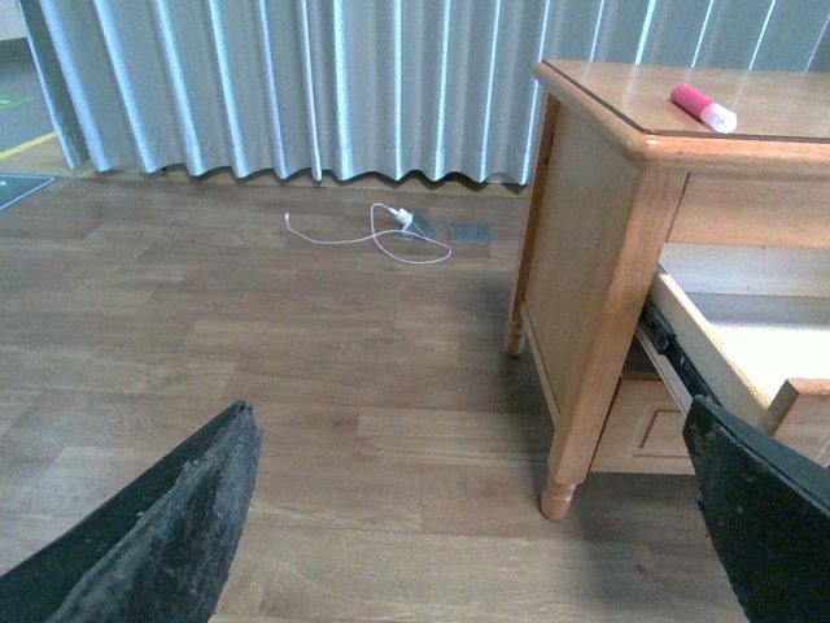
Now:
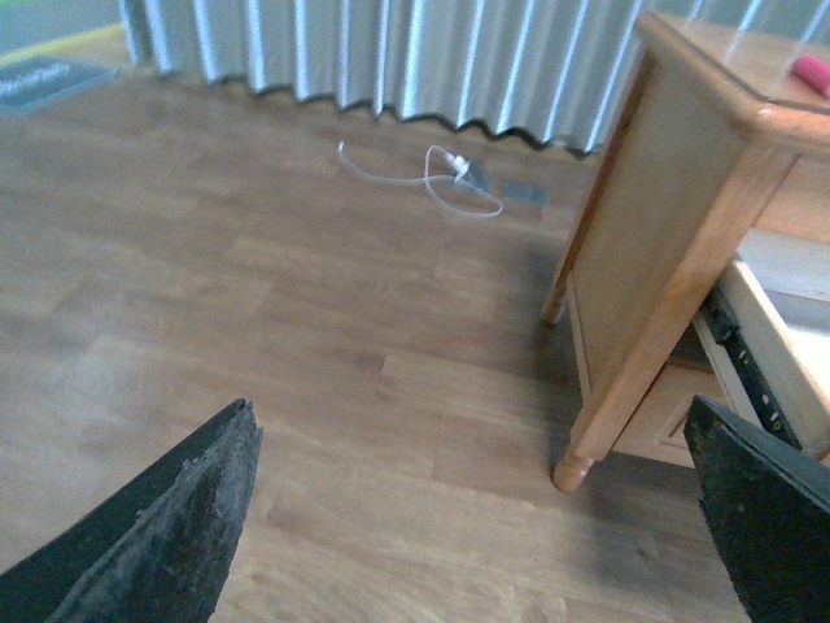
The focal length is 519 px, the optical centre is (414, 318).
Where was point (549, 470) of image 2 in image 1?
[536, 502]
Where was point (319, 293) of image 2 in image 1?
[284, 365]
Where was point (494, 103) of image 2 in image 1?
[427, 153]
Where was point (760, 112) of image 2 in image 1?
[647, 143]
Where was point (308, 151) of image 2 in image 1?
[254, 226]
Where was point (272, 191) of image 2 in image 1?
[225, 271]
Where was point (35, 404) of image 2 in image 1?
[0, 532]
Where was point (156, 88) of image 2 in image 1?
[96, 189]
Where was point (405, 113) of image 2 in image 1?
[344, 176]
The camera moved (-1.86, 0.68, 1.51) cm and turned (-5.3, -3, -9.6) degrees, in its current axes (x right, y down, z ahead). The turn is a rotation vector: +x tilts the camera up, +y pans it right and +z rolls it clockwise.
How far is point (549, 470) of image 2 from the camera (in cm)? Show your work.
Match in image 1: (536, 502)
Lens distortion: small
Corrected for the turn = (536, 502) rotated by (5.3, 3, 9.6) degrees = (533, 471)
Shift in x = 533 − 549 = -16 px
Pixels from centre = 533 − 414 = 119 px
Depth = (focal length × move right − pixels from centre × move ahead) ÷ shift = (519 × (-1.86) − 119 × 1.51) ÷ (-16) = (-965.34 − 179.69) ÷ (-16) = -1145.03 ÷ (-16) = 71.6 cm
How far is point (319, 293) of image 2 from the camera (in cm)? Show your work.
Match in image 1: (284, 365)
Lens distortion: small
Corrected for the turn = (284, 365) rotated by (5.3, 3, 9.6) degrees = (311, 297)
Shift in x = 311 − 319 = -8 px, too small to triangulate
Depth ≈ 95.2 cm
